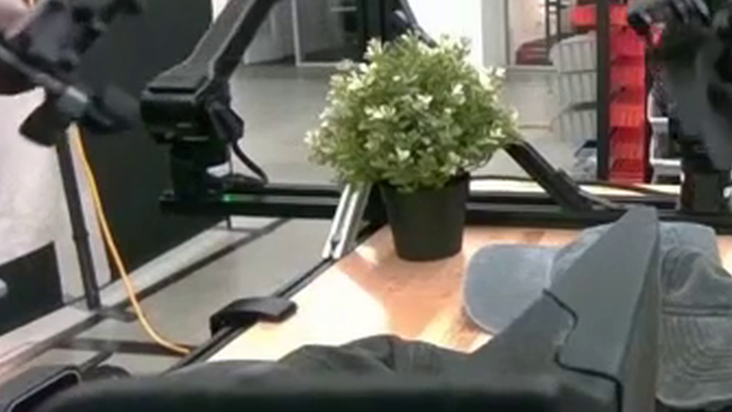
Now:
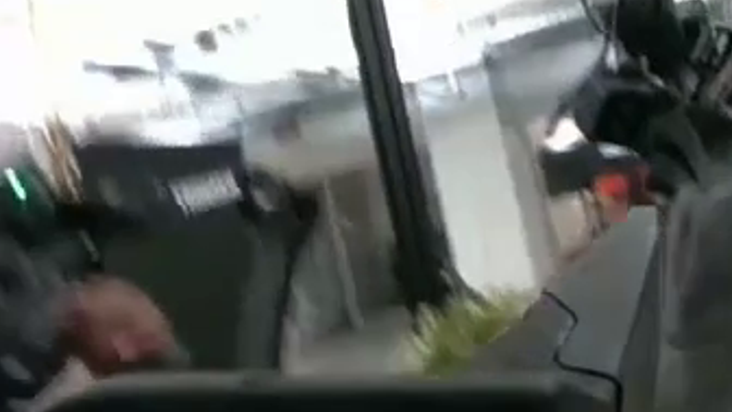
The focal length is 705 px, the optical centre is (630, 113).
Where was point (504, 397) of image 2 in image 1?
on the gripper
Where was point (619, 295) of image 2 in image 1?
on the gripper
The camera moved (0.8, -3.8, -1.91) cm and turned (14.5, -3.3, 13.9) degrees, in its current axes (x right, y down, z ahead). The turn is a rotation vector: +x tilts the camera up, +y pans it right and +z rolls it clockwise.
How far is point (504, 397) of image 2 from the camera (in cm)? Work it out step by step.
Same point in image 1: it moves with the camera, so can't triangulate
Depth ≈ 3.5 cm
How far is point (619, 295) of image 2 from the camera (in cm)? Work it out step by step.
Same point in image 1: it moves with the camera, so can't triangulate
Depth ≈ 7.4 cm
